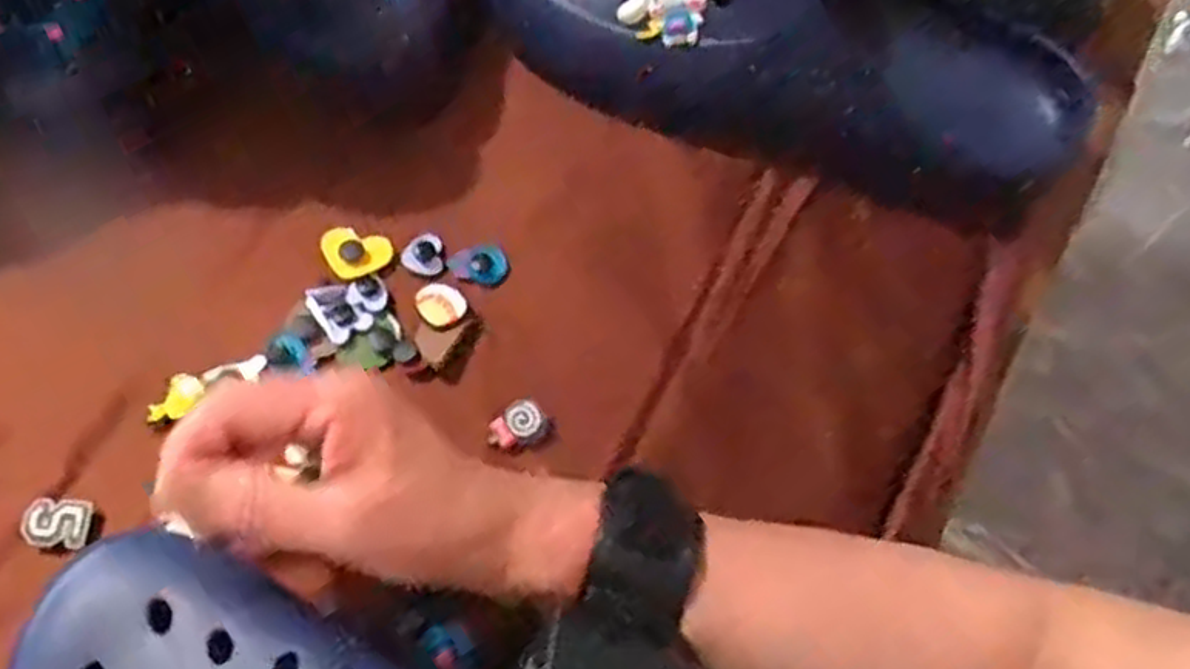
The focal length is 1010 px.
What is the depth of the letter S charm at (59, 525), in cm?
40.9
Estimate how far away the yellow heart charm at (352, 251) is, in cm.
46.5
